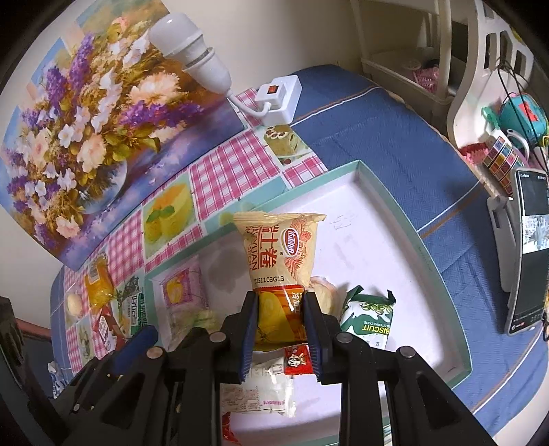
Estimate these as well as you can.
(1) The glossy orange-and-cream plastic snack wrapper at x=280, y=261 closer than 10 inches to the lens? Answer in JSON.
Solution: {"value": true}
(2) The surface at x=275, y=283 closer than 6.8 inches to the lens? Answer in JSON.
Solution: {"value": true}
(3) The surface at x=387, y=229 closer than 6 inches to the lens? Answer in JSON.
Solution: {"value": false}
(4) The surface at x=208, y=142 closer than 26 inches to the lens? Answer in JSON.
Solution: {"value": true}
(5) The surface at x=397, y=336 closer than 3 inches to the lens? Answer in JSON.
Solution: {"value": false}
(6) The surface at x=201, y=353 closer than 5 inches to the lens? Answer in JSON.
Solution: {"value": true}
